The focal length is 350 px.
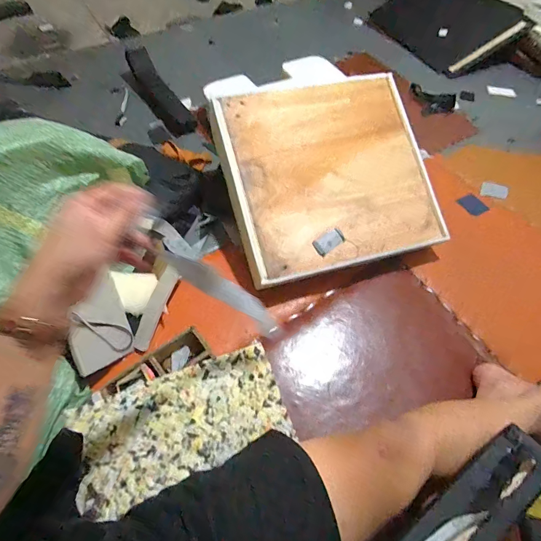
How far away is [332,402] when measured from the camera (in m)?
0.765

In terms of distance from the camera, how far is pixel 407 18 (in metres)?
1.794

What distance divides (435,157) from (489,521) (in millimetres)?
1135

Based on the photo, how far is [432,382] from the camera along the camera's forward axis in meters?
0.781

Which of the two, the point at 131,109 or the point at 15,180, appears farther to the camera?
the point at 131,109

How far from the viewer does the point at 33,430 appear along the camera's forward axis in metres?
0.320

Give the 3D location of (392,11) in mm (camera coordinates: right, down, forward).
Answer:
(651, -1379, 1841)

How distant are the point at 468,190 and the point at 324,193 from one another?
2.185 feet

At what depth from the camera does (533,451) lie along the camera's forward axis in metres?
0.543

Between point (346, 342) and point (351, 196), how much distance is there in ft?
1.240

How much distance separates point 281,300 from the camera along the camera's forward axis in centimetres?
89.0

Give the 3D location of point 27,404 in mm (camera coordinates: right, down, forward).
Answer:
(-220, 121, 312)

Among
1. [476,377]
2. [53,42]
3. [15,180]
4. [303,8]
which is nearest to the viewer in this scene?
[15,180]

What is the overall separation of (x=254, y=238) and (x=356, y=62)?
4.300ft

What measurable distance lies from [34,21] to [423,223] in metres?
2.132

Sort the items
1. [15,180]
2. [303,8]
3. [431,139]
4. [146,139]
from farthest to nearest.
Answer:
[303,8] → [431,139] → [146,139] → [15,180]

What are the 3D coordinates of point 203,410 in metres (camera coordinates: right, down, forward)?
(-0.120, 0.252, 0.623)

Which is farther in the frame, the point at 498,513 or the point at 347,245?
the point at 347,245

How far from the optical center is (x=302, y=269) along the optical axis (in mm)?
840

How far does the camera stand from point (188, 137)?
125.0cm

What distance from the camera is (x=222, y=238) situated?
39.17 inches

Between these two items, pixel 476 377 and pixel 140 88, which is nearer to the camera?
pixel 476 377

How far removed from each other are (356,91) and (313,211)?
0.391 m
